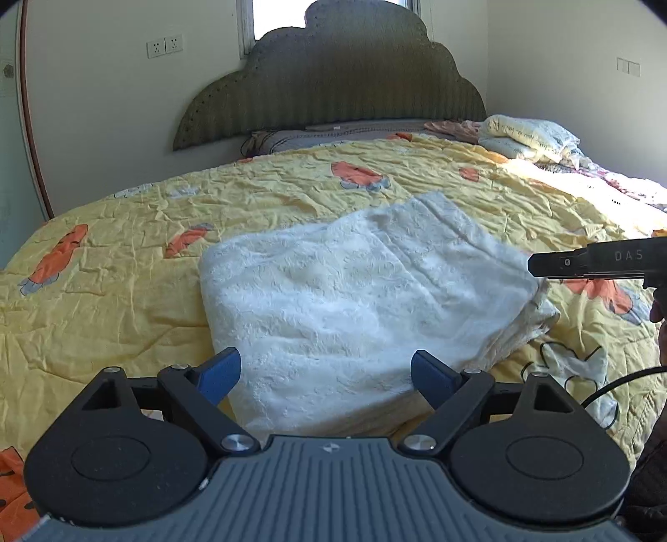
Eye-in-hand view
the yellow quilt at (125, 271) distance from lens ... 13 inches
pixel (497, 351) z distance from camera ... 7 inches
